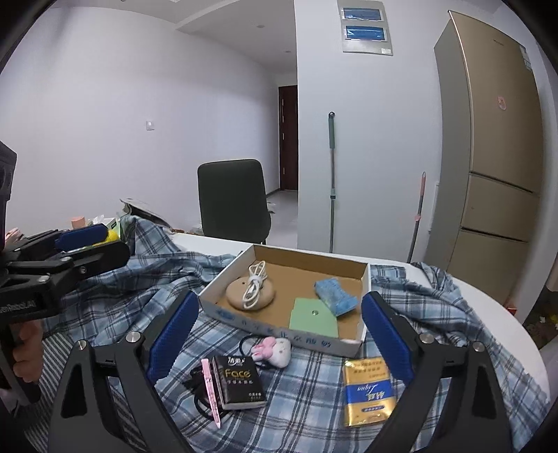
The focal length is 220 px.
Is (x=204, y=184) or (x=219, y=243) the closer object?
(x=219, y=243)

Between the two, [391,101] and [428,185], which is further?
[428,185]

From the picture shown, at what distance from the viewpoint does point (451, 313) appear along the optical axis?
0.740ft

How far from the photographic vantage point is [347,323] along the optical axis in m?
0.294

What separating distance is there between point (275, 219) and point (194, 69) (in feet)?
7.333

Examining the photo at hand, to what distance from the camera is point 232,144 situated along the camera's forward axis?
2695 mm

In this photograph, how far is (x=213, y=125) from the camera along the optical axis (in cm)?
228.1

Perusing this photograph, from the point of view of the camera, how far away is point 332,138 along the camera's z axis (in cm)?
123.7

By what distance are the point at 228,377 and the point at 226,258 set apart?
310 mm

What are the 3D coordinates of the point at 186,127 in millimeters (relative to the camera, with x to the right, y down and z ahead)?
(-950, -1101, 1901)

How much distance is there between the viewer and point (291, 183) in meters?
4.278

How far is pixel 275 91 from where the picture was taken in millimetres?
3502

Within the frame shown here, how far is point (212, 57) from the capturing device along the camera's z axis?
6.101 ft

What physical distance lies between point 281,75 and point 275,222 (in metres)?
3.005

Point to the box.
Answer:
[209, 300]

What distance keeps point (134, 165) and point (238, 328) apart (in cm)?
178.3

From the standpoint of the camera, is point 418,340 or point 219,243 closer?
point 418,340

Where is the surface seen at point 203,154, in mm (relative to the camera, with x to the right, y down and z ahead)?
(-851, -892, 2241)
